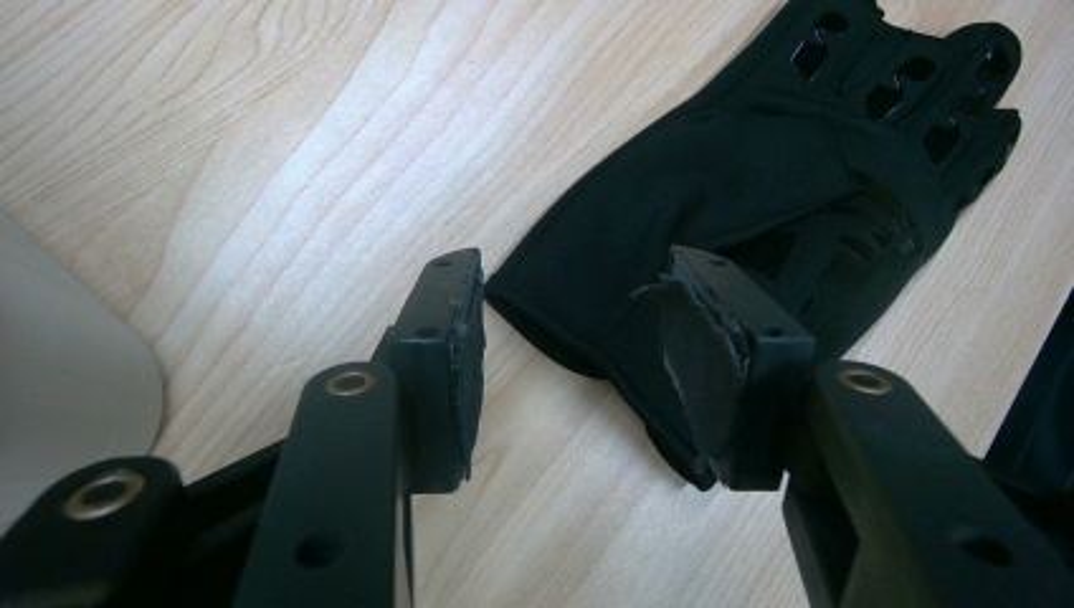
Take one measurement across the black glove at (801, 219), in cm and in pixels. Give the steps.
Real span: about 9.6 cm
Edge pixels: (685, 102), (887, 305)
Apparent span = sqrt((887 - 685)^2 + (305 - 102)^2) = 286 px
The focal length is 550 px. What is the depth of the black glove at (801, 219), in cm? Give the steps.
Depth = focal length * real span / apparent span = 550 * 9.6 / 286 = 18.5 cm
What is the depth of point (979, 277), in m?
0.199
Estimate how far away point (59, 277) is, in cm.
14.1
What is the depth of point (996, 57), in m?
0.209
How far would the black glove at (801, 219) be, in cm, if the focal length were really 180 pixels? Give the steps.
Depth = focal length * real span / apparent span = 180 * 9.6 / 286 = 6.0 cm
